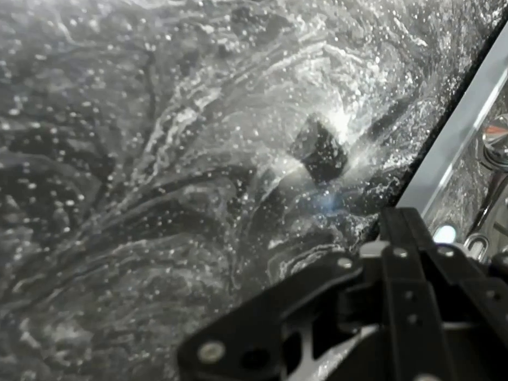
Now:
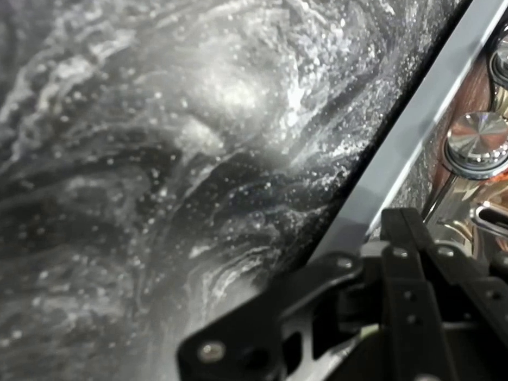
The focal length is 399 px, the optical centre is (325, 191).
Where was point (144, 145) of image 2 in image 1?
[230, 163]
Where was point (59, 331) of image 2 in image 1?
[182, 294]
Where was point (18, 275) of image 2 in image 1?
[157, 251]
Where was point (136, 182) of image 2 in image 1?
[227, 189]
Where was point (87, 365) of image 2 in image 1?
[200, 323]
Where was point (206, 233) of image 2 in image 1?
[279, 230]
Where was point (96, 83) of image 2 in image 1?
[199, 124]
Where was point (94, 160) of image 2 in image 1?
[200, 174]
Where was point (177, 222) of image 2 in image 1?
[257, 220]
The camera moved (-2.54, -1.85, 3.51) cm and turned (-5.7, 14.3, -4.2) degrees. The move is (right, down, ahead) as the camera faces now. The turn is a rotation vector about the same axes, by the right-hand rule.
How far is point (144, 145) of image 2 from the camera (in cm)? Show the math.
Match in image 1: (230, 163)
Lens distortion: small
Corrected for the turn = (230, 163) rotated by (5.7, -14.3, 4.2) degrees = (118, 106)
Parallax in y = 106 - 145 = -39 px
Pixels from centre = 106 - 191 = -85 px
Depth = (focal length * move down - pixels from centre * move ahead) / parallax = (399 * (-1.85) - (-85) * 3.51) / (-39) = (-738.15 - (-298.35)) / (-39) = -439.8 / (-39) = 11.3 cm
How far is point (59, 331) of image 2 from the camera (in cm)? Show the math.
Match in image 1: (182, 294)
Lens distortion: small
Corrected for the turn = (182, 294) rotated by (5.7, -14.3, 4.2) degrees = (53, 248)
Parallax in y = 248 - 331 = -83 px
Pixels from centre = 248 - 191 = 57 px
Depth = (focal length * move down - pixels from centre * move ahead) / parallax = (399 * (-1.85) - 57 * 3.51) / (-83) = (-738.15 - 200.07) / (-83) = -938.22 / (-83) = 11.3 cm
